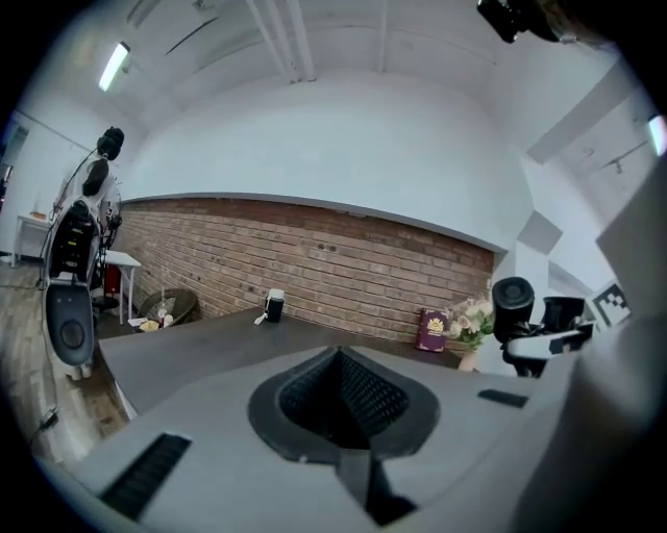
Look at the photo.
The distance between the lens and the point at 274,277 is 91.9 cm.
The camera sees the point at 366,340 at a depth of 74.7 cm.
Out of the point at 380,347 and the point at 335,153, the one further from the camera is the point at 335,153.
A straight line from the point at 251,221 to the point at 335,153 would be 69.7 cm long.
